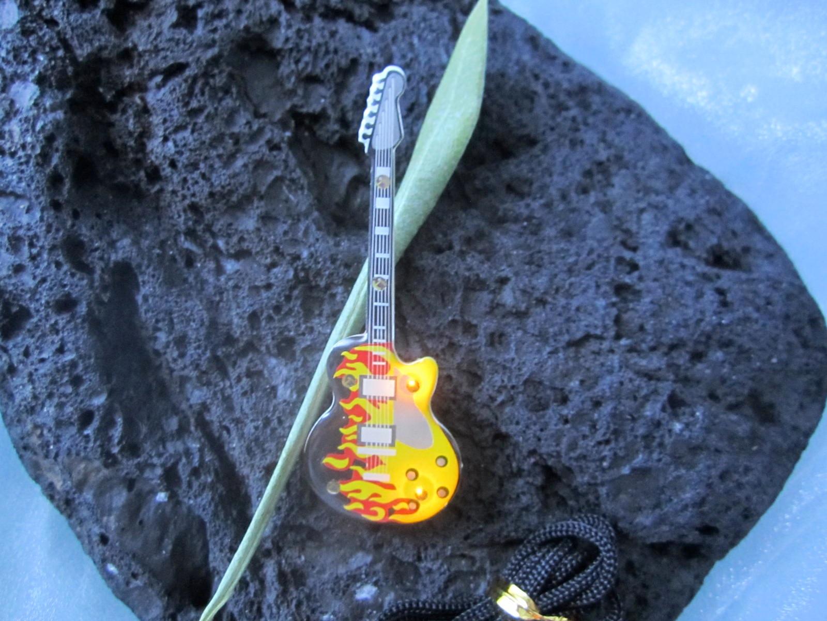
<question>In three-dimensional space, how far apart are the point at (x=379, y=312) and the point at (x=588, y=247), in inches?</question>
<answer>~1 inch.</answer>
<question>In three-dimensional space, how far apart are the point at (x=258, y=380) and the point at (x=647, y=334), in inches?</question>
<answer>~2 inches.</answer>
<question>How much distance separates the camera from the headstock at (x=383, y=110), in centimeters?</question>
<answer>~15 centimeters.</answer>
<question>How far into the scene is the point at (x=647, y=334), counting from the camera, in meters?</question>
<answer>~0.14 meters.</answer>
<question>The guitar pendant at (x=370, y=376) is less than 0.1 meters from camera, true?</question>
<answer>No.</answer>
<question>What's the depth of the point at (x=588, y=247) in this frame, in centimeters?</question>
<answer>~14 centimeters.</answer>
